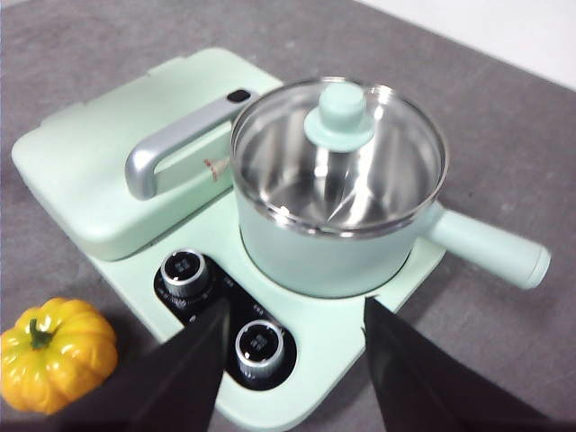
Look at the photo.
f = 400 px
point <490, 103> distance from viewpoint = 57cm.
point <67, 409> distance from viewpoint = 7cm.
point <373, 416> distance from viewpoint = 32cm.
